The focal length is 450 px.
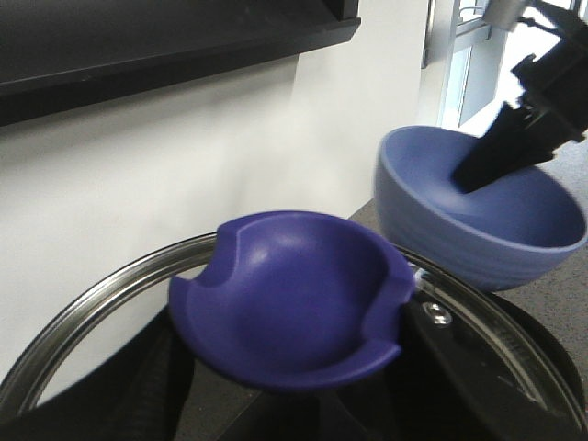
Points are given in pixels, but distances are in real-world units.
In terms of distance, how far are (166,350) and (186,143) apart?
1.117 feet

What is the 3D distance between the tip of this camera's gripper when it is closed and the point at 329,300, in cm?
1.2

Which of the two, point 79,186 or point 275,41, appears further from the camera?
point 275,41

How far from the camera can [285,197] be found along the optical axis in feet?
1.90

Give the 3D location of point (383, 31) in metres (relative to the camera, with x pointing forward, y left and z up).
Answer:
(0.661, -0.129, 0.247)

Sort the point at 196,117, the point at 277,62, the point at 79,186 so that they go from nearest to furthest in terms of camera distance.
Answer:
the point at 79,186 → the point at 196,117 → the point at 277,62

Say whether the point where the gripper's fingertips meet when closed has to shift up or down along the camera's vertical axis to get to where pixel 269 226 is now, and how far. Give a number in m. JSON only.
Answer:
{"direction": "up", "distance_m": 0.026}

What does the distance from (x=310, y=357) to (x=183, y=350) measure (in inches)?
1.13

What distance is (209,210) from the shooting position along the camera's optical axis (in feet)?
1.53

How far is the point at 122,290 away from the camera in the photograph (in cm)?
17.2

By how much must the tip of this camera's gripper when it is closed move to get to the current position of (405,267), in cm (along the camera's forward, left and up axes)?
(0.1, -2.9, 1.6)

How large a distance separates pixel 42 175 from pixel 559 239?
0.36 m

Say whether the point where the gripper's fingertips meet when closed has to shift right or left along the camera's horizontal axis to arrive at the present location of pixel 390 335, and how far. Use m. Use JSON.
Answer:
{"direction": "right", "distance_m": 0.021}

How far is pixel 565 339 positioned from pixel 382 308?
0.49 m

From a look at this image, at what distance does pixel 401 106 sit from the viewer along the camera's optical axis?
0.80 m

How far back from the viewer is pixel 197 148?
1.417 ft

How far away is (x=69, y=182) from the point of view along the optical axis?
0.34 m

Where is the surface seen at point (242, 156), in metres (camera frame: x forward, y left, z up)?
(0.488, 0.057, 0.049)

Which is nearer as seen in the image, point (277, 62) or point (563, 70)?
point (563, 70)

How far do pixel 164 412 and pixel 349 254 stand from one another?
0.06 metres

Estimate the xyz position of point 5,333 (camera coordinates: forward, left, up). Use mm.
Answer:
(324, 205, -93)

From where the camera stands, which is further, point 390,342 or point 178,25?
point 178,25

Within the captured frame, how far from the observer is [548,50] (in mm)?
315

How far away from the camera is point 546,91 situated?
1.029ft

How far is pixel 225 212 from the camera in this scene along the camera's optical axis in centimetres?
49.0

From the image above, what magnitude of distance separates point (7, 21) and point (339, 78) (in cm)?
42.7

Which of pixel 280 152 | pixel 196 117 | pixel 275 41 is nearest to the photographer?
pixel 275 41
